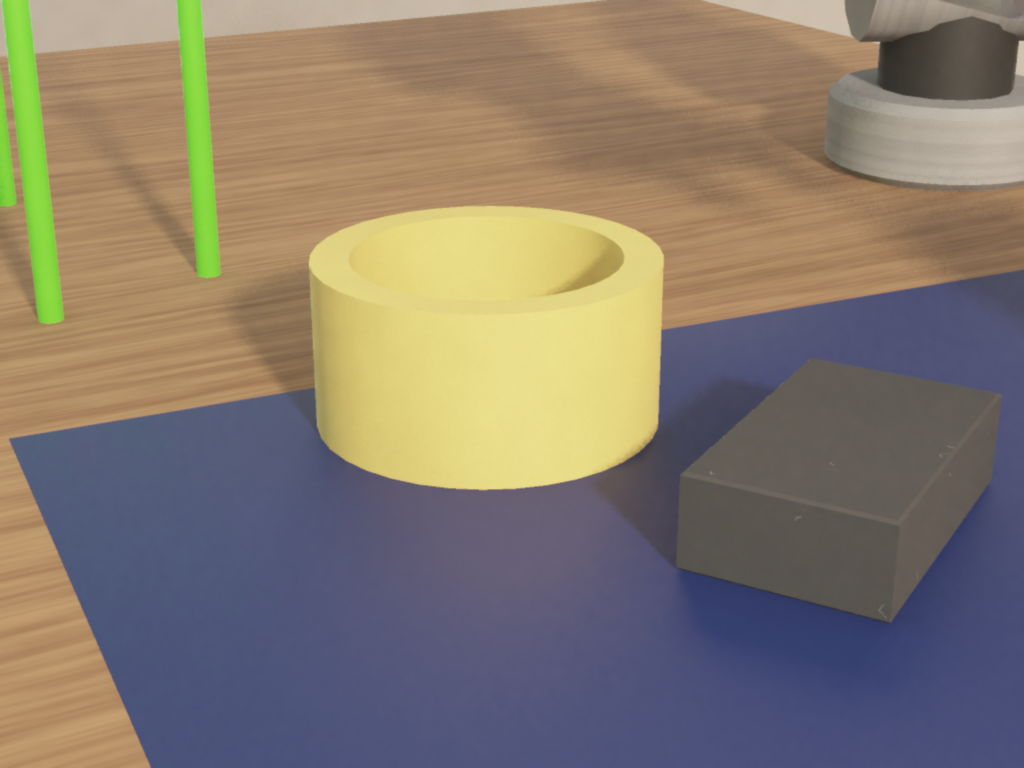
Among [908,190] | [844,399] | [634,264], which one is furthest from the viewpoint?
[908,190]

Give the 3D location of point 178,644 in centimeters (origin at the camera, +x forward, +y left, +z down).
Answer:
(35.9, 7.2, 5.6)

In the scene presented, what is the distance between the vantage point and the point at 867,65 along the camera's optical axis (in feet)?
3.090

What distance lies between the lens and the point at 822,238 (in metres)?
0.634

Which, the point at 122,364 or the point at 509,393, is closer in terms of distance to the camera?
the point at 509,393

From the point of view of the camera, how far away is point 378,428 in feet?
1.421

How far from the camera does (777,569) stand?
1.231ft

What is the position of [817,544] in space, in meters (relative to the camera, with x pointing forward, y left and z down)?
(0.368, -0.068, 0.036)

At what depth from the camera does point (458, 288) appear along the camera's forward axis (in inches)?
19.65

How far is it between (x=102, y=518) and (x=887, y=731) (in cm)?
20.0

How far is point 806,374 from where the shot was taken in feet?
1.427

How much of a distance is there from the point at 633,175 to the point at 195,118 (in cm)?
22.1

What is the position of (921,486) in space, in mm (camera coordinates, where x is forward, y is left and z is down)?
(372, -92, 23)

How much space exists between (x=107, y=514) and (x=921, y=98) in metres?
0.424

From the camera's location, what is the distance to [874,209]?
0.671 meters

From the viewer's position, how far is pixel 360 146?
76.9 centimetres

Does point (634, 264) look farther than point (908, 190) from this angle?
No

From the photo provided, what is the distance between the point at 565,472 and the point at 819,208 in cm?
28.0

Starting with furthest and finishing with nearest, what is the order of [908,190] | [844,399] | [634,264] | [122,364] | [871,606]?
[908,190] > [122,364] > [634,264] > [844,399] > [871,606]

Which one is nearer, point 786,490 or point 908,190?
point 786,490

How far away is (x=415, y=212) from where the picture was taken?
496 mm

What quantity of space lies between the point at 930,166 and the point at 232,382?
333 mm

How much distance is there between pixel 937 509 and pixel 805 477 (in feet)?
0.111
